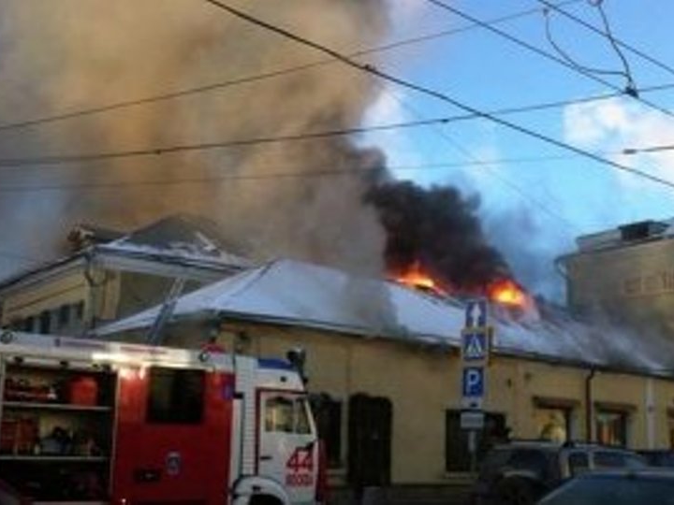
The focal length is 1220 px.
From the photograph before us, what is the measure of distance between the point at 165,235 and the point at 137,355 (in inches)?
900

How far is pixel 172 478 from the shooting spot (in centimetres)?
1439

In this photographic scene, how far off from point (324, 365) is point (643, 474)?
14.4 m

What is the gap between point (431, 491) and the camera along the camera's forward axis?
24472 mm

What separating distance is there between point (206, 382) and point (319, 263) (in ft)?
47.9

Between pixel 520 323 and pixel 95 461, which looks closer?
pixel 95 461

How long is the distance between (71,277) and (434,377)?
47.4 feet

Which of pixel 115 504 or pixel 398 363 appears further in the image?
pixel 398 363

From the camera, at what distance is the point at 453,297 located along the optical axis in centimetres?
2957

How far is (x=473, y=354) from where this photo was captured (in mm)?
16831

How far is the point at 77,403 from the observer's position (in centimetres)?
1403

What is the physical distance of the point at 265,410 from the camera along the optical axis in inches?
614

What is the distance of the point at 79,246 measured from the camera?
1500 inches

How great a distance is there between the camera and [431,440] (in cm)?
2475

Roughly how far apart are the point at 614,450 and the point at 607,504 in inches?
395

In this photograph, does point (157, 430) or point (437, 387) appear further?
point (437, 387)

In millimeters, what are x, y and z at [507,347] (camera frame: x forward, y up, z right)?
(26224, -2041, 3670)

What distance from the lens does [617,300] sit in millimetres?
48267

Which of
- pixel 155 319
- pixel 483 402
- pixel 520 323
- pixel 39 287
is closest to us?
pixel 483 402

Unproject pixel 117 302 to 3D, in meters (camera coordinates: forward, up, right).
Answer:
(34.18, -1.40, -6.15)

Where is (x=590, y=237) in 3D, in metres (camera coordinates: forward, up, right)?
(52.77, 0.67, 10.94)

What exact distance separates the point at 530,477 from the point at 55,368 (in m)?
7.10

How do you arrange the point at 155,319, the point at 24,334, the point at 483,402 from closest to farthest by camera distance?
the point at 24,334, the point at 483,402, the point at 155,319
